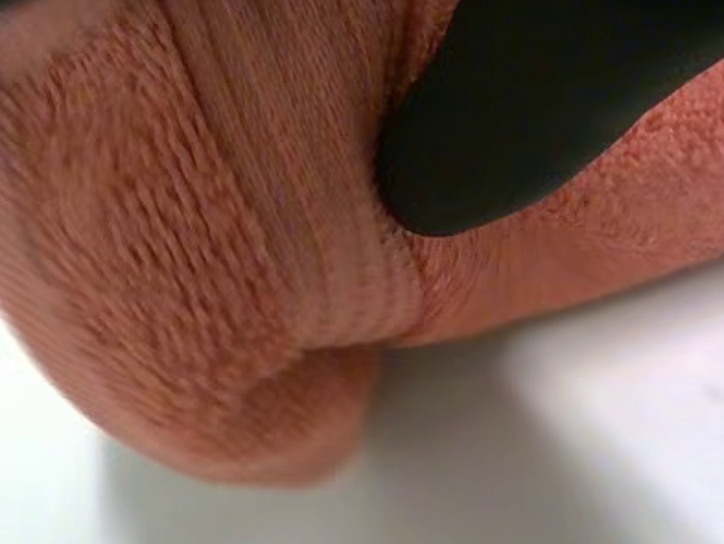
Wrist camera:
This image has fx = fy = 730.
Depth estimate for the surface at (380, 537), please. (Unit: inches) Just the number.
5.4
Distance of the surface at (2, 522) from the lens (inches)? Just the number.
7.1
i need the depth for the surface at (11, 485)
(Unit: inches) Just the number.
7.5
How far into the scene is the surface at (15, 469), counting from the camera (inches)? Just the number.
7.7
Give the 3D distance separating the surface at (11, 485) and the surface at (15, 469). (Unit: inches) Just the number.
0.2
